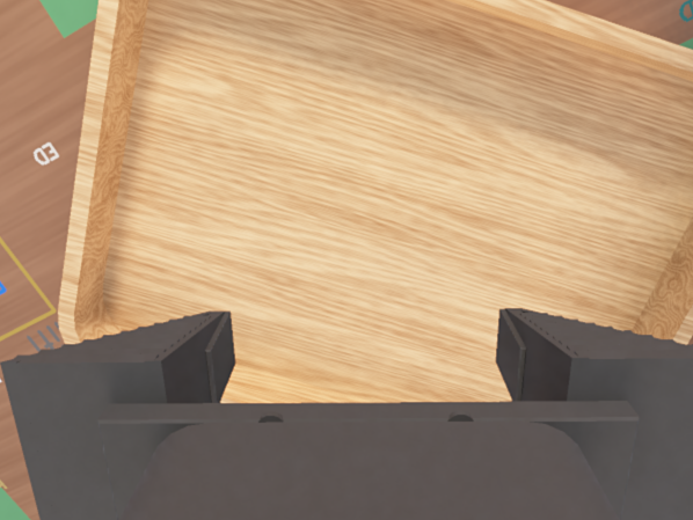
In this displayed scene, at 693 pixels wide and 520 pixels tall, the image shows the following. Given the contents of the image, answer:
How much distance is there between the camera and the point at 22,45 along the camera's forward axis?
0.27 m

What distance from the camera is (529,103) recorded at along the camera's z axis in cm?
27.2

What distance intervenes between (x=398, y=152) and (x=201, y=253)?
0.12 meters

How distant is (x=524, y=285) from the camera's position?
0.30m

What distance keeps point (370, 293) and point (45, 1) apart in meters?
0.21

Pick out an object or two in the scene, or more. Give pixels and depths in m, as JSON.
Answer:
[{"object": "tray", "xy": [386, 178], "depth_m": 0.287}]

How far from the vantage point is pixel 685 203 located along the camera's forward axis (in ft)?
0.94

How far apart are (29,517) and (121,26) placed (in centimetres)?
32.0

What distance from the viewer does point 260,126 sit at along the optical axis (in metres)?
0.28

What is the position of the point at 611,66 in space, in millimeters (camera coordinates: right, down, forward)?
(123, -90, 265)

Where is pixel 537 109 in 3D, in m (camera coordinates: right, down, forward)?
(0.091, -0.072, 0.273)

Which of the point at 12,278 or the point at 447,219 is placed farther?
the point at 12,278

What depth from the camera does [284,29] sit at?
0.26 meters

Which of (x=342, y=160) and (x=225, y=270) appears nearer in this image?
(x=342, y=160)

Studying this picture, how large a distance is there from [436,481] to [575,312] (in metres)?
0.25

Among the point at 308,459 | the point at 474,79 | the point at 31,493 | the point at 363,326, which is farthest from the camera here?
the point at 31,493

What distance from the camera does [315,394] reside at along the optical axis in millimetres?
325

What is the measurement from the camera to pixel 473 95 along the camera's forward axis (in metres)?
0.27
